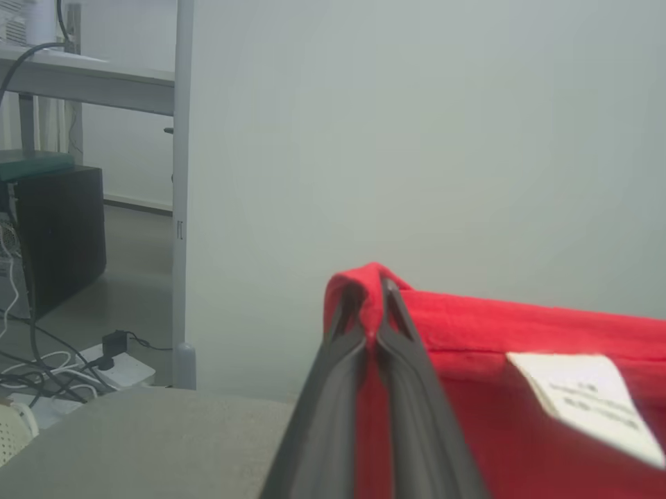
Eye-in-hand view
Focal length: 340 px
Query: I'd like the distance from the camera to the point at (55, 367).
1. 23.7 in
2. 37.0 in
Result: 2.
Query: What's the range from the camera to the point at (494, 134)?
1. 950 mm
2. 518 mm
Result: 2.
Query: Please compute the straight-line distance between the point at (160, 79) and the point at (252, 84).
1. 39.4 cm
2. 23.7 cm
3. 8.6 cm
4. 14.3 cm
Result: 4.
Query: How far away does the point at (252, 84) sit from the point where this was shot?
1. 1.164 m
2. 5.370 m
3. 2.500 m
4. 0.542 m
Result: 4.
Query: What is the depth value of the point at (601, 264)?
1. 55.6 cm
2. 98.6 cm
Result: 1.
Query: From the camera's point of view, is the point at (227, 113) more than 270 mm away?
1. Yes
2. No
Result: 1.
